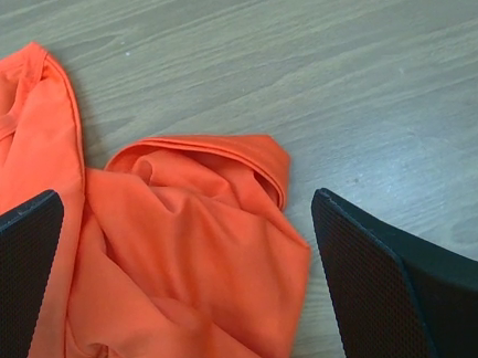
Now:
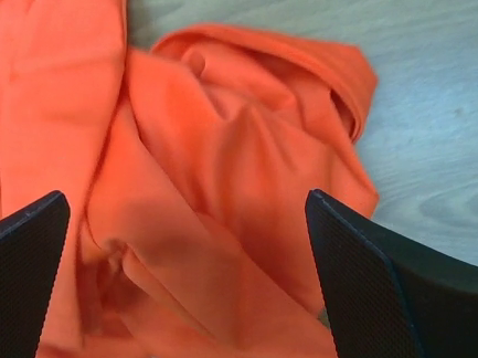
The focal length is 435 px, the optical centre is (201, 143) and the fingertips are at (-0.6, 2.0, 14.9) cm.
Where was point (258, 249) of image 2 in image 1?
[222, 317]
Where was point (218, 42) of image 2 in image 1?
[160, 149]
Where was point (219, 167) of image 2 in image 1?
[176, 255]
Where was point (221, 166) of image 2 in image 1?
[178, 253]
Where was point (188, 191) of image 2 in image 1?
[156, 282]
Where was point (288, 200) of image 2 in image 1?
[239, 269]
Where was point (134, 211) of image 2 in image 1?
[107, 314]
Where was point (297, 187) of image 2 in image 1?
[243, 256]
